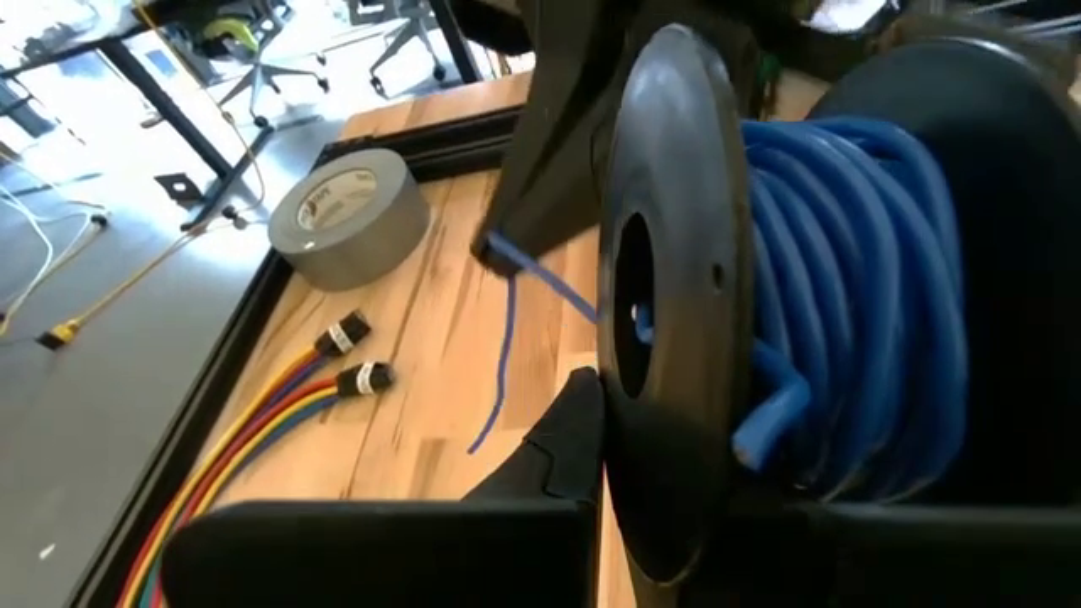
**If the photo is cropped starting at the upper edge, would the black round plastic spool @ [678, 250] be removed before the black reel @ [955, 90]?**
No

**Scanning the photo from top to bottom, which of the black round plastic spool or the black reel would you reach first?**
The black reel

**If you swept your gaze across the photo from one side edge to the other, which edge, left or right, should you start from to reach the black reel as early as possible?**
Right

**Rebuilding this photo as paper cutout layers, should the black reel be placed behind the tape roll?**
No

**If a fog effect that thickens with distance were added to this image, which of the black reel or the tape roll would stay more clearly visible?**
The black reel

**Which direction should the black round plastic spool be nudged, left or right, to bring it sideways toward the black reel in the picture?**
Right

